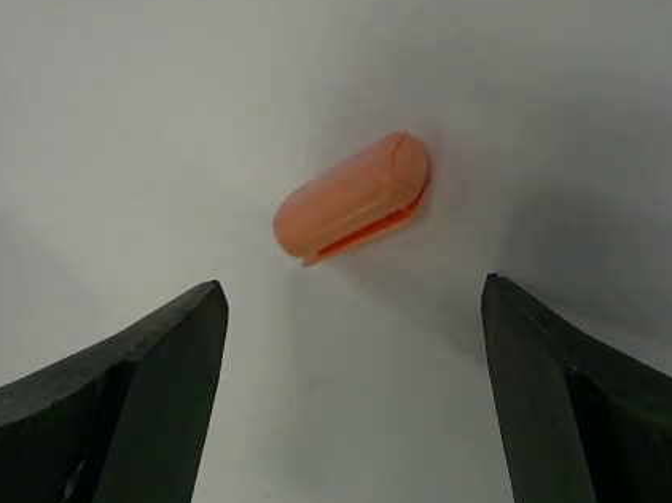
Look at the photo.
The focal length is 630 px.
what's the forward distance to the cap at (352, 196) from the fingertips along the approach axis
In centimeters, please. 2.2
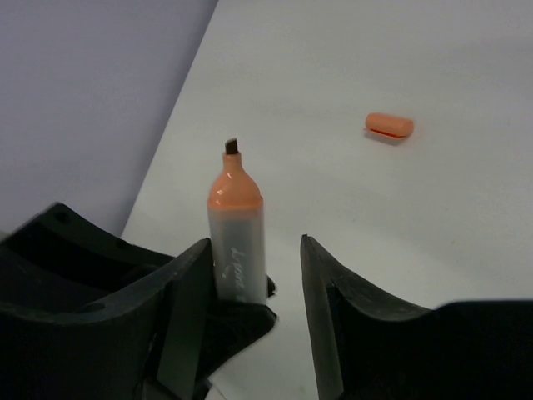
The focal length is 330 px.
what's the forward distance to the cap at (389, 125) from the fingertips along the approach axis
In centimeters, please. 16.7
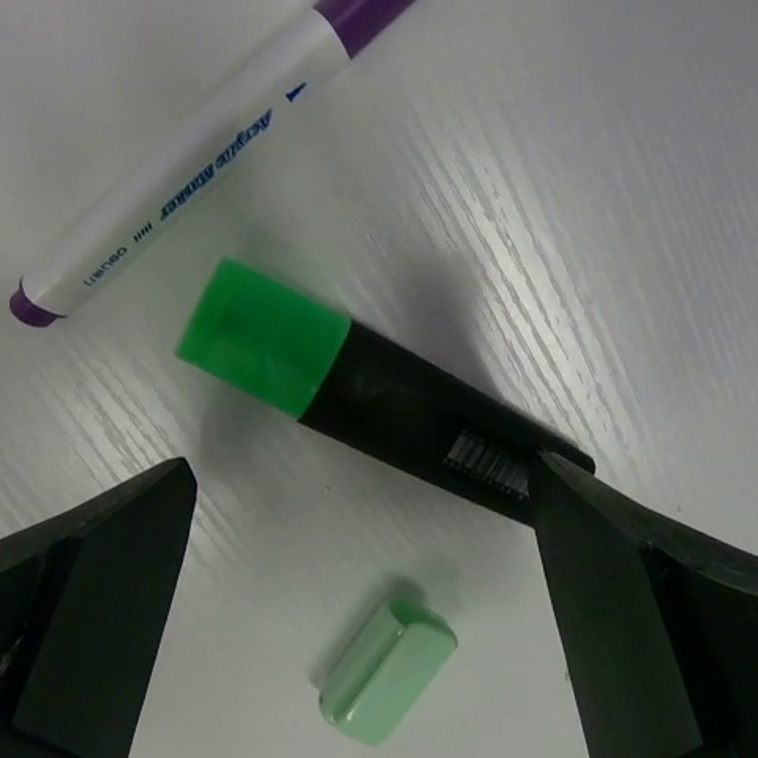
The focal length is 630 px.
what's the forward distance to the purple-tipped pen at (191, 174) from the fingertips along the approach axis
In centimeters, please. 3.8
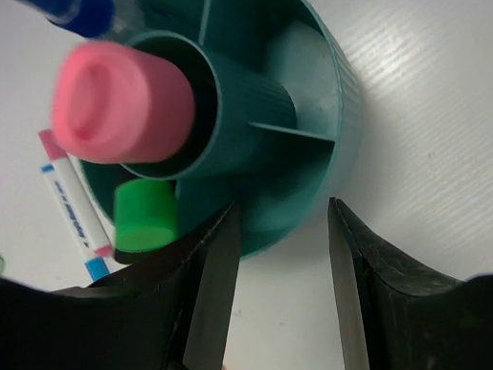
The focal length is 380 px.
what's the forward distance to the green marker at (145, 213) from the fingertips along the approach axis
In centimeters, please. 1.0
